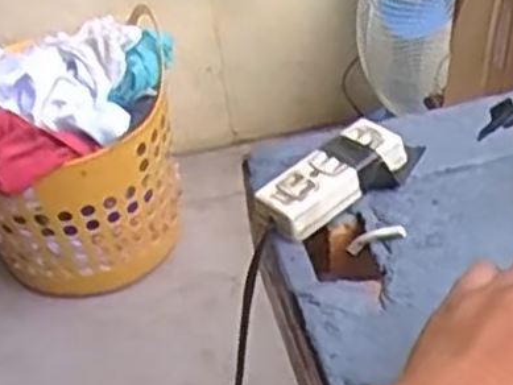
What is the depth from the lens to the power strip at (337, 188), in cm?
66.1
